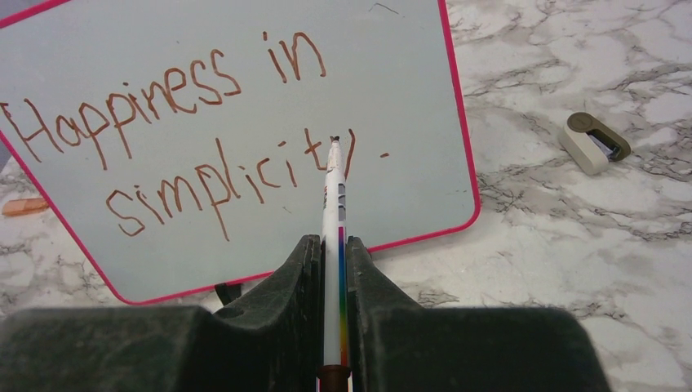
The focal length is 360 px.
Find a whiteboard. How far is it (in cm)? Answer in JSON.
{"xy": [176, 101], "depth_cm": 31.1}
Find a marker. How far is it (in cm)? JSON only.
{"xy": [334, 371], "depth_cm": 9.8}
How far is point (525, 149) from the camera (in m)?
0.402
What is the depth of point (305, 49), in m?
0.303
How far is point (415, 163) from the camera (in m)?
0.350
